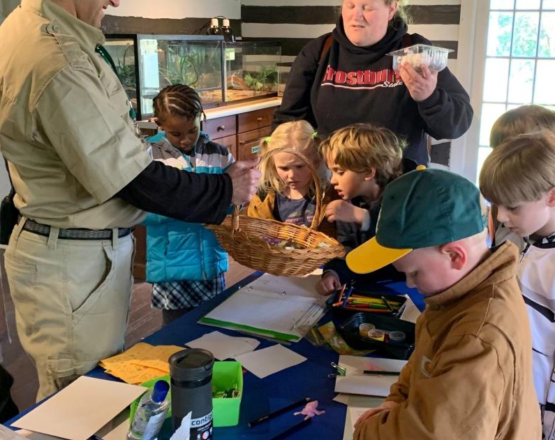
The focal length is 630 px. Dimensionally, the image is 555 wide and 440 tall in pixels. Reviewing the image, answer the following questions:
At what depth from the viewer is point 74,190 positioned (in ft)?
4.88

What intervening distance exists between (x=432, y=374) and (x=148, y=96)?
3.32 metres

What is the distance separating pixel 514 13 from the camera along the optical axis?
17.1 ft

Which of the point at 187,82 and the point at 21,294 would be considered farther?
the point at 187,82

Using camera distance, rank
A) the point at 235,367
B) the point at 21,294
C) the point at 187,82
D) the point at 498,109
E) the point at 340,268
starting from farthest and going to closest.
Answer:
1. the point at 498,109
2. the point at 187,82
3. the point at 340,268
4. the point at 21,294
5. the point at 235,367

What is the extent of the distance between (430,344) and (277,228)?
71 cm

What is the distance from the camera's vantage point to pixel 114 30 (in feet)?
14.2

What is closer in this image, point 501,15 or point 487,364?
point 487,364

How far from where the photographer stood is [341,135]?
199 centimetres

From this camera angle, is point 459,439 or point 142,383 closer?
point 459,439

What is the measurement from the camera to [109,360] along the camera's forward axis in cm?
146

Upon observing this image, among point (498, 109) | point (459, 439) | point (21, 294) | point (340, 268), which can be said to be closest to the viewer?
point (459, 439)

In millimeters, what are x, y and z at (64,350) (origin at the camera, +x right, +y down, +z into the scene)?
(-528, 323, 1569)

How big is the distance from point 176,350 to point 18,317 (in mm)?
469

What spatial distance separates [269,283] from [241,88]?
3799 millimetres

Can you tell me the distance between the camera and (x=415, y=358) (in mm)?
1185

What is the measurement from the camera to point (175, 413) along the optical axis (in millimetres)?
1113

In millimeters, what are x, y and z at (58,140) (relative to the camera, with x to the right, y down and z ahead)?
(-489, -177, 1390)

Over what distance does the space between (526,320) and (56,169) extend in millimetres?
1064

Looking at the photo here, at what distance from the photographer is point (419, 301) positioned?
6.04ft

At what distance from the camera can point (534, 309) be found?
63.3 inches

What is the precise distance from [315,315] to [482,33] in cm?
435

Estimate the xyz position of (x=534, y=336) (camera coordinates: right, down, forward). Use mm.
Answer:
(650, 295, 1618)
